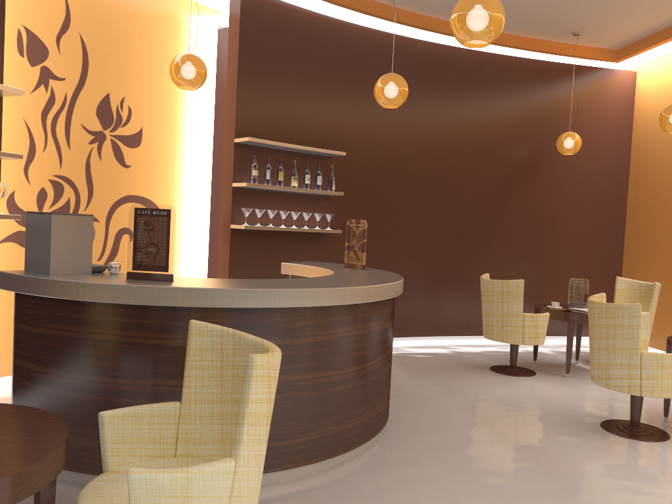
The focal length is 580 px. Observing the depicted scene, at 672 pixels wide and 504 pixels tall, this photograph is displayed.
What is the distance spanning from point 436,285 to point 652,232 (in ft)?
9.58

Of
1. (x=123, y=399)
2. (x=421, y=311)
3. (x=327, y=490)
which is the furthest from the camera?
(x=421, y=311)

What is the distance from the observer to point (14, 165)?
498cm

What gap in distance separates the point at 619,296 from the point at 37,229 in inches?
253

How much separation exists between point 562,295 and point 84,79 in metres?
6.42

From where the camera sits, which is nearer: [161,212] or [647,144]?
[161,212]

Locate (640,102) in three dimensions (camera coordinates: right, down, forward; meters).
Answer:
(4.15, -2.04, 7.93)

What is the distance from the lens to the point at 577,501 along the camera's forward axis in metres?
3.21

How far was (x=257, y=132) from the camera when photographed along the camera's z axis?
6061mm

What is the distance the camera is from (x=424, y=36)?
727cm

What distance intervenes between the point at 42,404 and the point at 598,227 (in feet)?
23.8

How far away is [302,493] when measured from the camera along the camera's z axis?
10.3 feet

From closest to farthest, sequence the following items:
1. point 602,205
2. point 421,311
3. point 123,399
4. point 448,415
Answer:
point 123,399
point 448,415
point 421,311
point 602,205

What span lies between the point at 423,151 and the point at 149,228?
477 cm

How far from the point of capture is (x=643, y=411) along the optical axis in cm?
498

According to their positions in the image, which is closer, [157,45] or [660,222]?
[157,45]

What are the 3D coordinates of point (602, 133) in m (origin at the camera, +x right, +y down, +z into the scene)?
(3.66, -1.63, 7.99)

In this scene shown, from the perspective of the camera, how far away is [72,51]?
17.4 ft

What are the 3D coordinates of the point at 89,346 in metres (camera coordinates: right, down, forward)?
(-1.27, 0.49, 3.01)

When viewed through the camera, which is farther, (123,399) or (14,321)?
(14,321)

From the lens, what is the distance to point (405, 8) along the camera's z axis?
6.71m

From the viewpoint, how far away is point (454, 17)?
319cm

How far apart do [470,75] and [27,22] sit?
5.04 m
